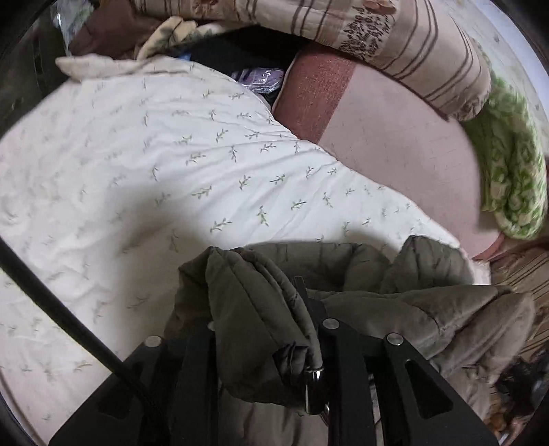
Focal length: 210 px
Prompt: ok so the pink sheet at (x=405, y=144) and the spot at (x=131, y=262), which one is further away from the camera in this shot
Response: the pink sheet at (x=405, y=144)

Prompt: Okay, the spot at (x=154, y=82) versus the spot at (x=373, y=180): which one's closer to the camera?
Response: the spot at (x=154, y=82)

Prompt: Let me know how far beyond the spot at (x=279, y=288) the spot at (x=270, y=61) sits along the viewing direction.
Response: 235 mm

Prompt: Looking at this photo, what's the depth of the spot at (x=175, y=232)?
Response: 207 mm

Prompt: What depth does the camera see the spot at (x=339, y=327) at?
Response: 78 mm

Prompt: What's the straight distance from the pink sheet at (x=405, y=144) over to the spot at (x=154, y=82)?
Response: 476 mm

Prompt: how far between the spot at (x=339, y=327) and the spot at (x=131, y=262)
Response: 194 mm

